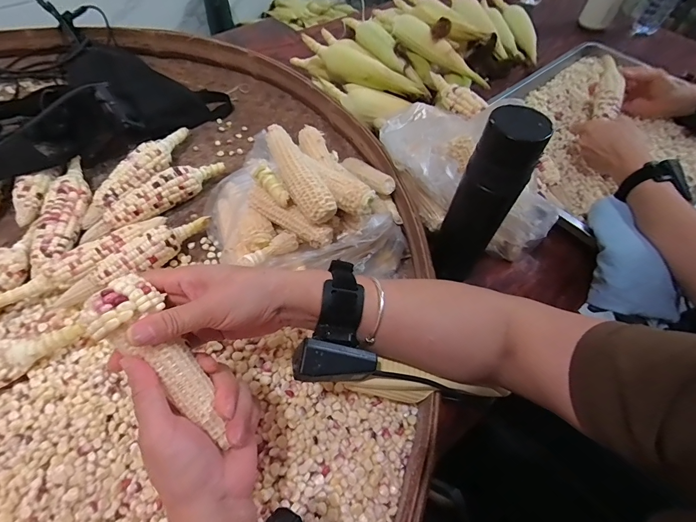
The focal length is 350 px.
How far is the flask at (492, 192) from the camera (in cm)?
41.2
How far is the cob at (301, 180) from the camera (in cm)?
40.4
